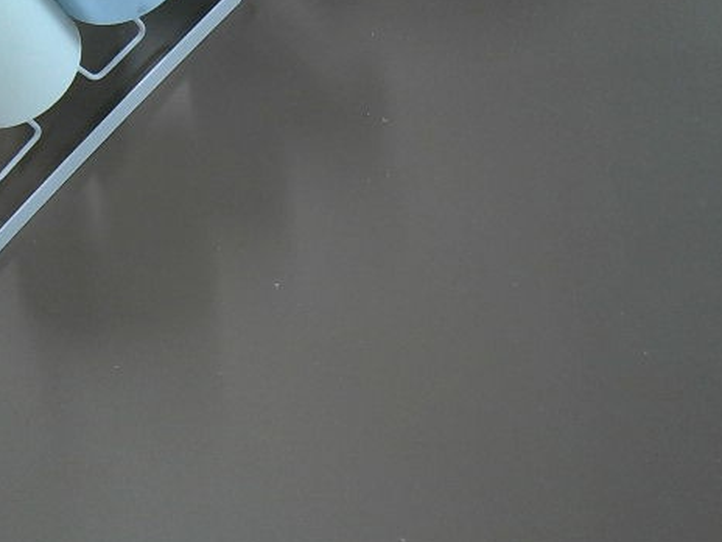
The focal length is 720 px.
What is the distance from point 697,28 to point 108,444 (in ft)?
1.290

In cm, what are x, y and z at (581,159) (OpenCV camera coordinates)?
(11.7, -5.9, 39.6)

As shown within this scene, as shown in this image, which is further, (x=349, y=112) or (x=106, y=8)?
(x=349, y=112)

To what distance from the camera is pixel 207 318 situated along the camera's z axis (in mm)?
401

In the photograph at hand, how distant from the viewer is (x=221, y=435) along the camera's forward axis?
0.390 m

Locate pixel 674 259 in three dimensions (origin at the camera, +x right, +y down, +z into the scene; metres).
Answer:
(0.160, -0.006, 0.384)

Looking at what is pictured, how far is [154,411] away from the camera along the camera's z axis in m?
0.396

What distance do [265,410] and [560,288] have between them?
169mm

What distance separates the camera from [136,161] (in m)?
0.420

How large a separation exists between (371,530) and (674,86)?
28.4 centimetres

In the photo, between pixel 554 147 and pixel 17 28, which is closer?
pixel 17 28

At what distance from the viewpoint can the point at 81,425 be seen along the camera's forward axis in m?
0.398

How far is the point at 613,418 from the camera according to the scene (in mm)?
374

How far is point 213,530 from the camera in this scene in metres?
0.383

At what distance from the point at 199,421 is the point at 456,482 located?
5.53 inches

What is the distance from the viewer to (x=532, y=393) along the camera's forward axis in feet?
1.244

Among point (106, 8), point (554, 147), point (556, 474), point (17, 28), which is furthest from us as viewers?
point (554, 147)

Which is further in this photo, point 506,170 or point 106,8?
point 506,170

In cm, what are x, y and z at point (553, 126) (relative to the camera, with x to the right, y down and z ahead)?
(10.4, -7.8, 40.0)

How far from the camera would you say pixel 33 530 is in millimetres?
391

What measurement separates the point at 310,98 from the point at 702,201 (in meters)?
0.217

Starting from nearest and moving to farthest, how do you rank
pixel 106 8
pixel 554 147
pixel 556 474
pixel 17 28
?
pixel 17 28 → pixel 106 8 → pixel 556 474 → pixel 554 147

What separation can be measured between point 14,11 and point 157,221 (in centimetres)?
14.2
